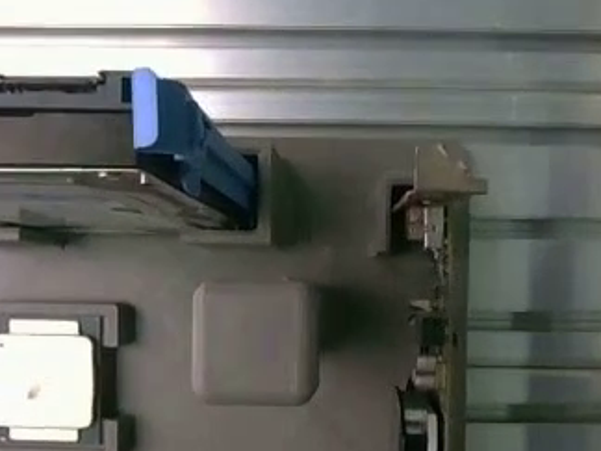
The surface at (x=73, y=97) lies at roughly 16.9 cm from the camera.
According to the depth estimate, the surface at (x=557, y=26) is 31.3 cm from the camera.
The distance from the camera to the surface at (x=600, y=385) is 29.9 cm.
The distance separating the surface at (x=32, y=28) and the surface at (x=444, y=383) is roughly 23.6 cm.
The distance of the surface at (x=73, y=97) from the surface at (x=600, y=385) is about 24.1 cm.
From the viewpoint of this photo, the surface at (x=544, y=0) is 31.4 cm away.
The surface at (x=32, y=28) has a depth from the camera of 33.8 cm.
